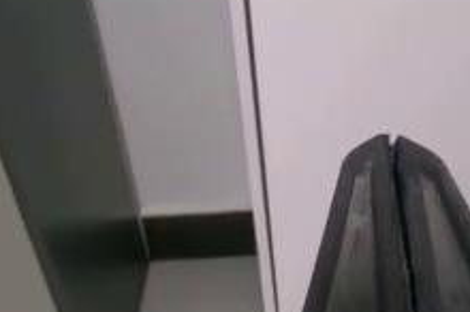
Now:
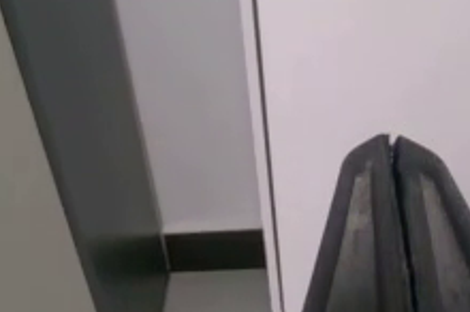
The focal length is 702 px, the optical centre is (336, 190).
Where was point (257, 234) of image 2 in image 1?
[247, 216]
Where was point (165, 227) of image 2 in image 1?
[143, 209]
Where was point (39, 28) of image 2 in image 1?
out of view
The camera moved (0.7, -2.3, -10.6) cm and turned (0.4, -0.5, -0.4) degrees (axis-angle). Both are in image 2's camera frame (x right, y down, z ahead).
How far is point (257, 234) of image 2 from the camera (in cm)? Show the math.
In image 1: (247, 216)
Lens distortion: small
Without the rotation = (247, 216) rotated by (-0.4, 0.5, 0.4) degrees = (253, 220)
Shift in y = 220 - 234 = -14 px
Pixels from centre = 220 - 190 = 30 px
Depth = (focal length * move down - pixels from centre * move ahead) / shift = (702 * (-2.3) - 30 * (-10.6)) / (-14) = (-1614.6 - (-318)) / (-14) = -1296.6 / (-14) = 92.6 cm
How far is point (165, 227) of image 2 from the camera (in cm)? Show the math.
In image 1: (143, 209)
Lens distortion: small
Without the rotation = (143, 209) rotated by (-0.4, 0.5, 0.4) degrees = (149, 213)
Shift in x = 149 - 165 = -16 px
Pixels from centre = 149 - 336 = -187 px
Depth = (focal length * move right - pixels from centre * move ahead) / shift = (702 * 0.7 - (-187) * (-10.6)) / (-16) = (491.4 - 1982.2) / (-16) = -1490.8 / (-16) = 93.2 cm
